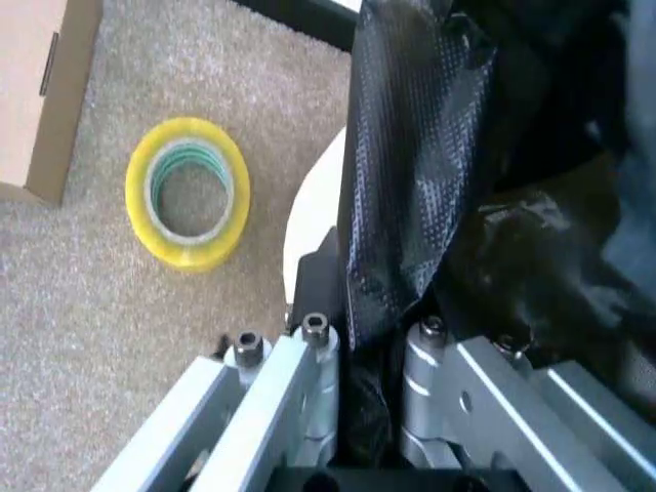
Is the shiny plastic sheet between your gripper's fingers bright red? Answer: No, the plastic sheet between my gripper's fingers is black.
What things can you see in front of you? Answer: Tape roll, cardboard box, black plastic, carpet, gripper
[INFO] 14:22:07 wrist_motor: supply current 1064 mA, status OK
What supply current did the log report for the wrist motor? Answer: 1064 mA
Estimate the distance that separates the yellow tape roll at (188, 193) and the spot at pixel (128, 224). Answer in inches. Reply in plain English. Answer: That's roughly 2.7in.
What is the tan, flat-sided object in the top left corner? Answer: A cardboard box
